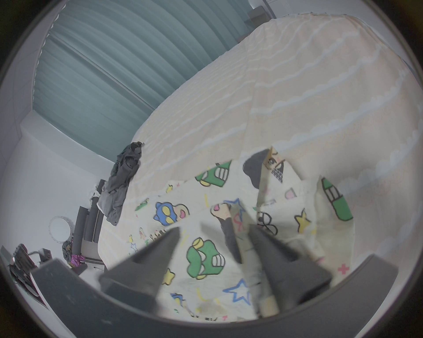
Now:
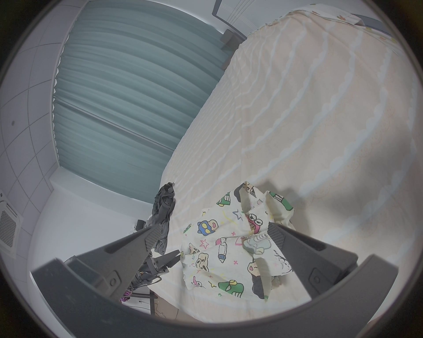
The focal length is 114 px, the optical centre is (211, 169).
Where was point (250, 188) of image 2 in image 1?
[276, 162]
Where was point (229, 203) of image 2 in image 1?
[221, 184]
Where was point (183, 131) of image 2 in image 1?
[171, 91]
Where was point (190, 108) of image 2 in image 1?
[187, 68]
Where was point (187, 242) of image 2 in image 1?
[138, 225]
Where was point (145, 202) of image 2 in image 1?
[109, 160]
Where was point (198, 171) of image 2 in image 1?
[176, 131]
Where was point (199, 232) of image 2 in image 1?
[156, 218]
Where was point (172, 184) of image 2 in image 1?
[142, 144]
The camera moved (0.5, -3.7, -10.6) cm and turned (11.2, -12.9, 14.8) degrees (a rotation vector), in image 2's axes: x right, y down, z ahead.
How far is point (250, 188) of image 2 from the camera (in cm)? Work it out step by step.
Match in image 1: (276, 162)
Lens distortion: too large to triangulate
Depth by eye ≈ 17.9 cm
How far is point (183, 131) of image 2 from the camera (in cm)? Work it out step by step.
Match in image 1: (171, 91)
Lens distortion: too large to triangulate
Depth by eye ≈ 158.0 cm
